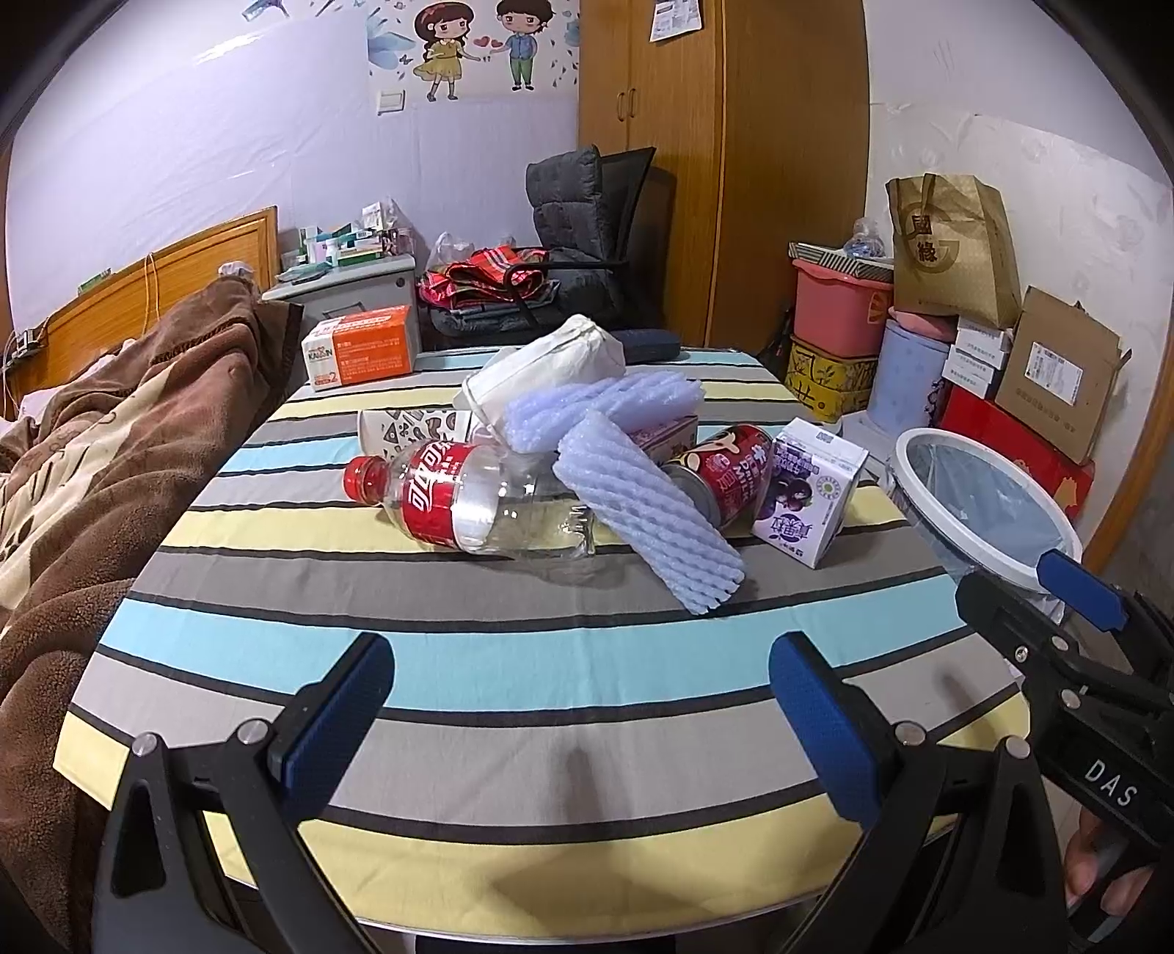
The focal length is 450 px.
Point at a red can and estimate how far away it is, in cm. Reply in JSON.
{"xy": [723, 475], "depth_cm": 23.6}
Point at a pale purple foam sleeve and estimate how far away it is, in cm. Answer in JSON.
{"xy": [601, 465], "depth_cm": 18.2}
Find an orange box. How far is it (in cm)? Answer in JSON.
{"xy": [368, 346], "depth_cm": 44.0}
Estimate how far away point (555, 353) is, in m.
0.231
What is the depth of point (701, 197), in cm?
79.2
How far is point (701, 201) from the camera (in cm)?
79.6
